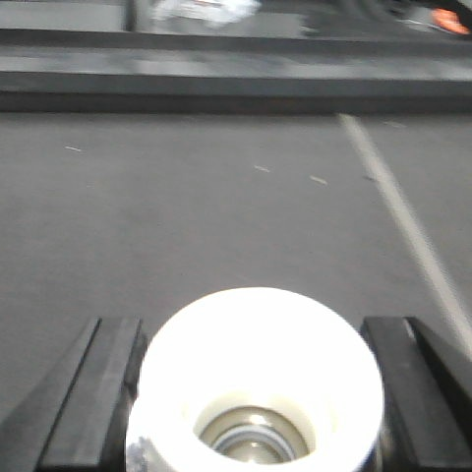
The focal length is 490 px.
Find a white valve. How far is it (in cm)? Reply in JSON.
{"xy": [259, 378], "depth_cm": 11.6}
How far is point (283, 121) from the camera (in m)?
0.942
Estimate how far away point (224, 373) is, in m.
0.113
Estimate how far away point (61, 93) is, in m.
0.858
